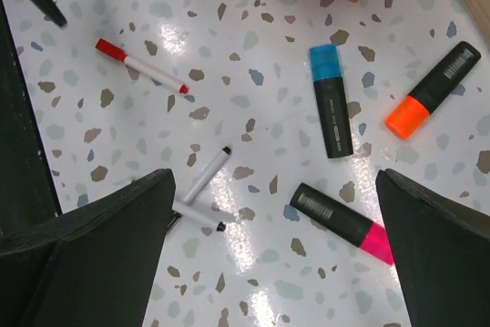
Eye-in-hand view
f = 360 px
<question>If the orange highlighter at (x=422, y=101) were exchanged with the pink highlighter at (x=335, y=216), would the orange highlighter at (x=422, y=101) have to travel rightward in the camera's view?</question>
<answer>no</answer>
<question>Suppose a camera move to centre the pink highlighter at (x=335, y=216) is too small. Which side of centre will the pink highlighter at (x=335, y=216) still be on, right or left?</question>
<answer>right</answer>
